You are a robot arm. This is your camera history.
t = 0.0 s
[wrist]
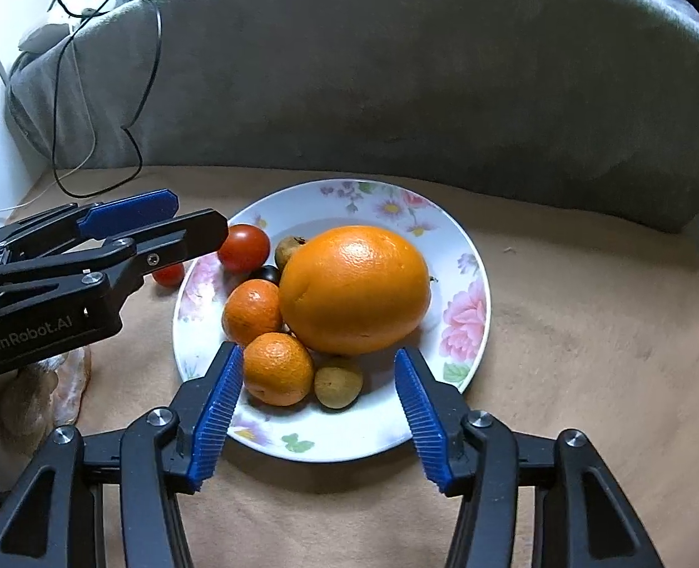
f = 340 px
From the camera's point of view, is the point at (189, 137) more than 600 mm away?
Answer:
Nope
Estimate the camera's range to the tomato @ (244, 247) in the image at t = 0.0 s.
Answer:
191 mm
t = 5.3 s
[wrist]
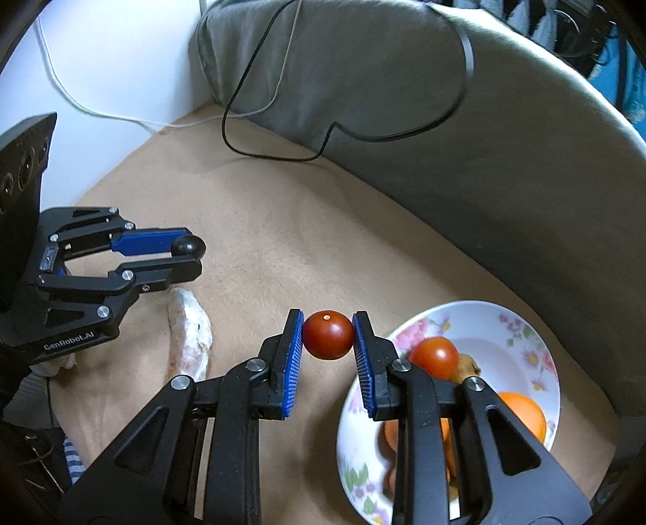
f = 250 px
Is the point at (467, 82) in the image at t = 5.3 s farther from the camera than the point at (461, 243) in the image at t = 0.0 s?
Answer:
Nope
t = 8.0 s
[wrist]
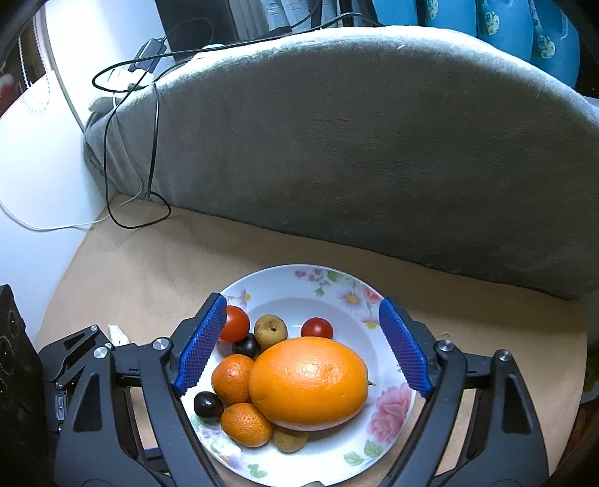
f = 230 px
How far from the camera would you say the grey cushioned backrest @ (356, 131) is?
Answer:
125 mm
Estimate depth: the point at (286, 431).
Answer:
111 mm
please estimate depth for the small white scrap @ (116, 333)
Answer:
186 mm
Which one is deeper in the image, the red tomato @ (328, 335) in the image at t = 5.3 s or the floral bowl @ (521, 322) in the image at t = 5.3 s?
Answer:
The floral bowl
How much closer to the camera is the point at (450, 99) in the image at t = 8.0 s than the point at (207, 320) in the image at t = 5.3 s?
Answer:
83 mm
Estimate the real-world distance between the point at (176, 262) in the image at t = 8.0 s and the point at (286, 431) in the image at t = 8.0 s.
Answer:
228 mm
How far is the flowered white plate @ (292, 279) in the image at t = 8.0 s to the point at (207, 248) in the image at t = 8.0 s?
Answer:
129 mm
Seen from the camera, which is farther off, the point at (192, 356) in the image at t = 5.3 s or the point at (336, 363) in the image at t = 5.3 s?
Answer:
The point at (336, 363) in the image at t = 5.3 s
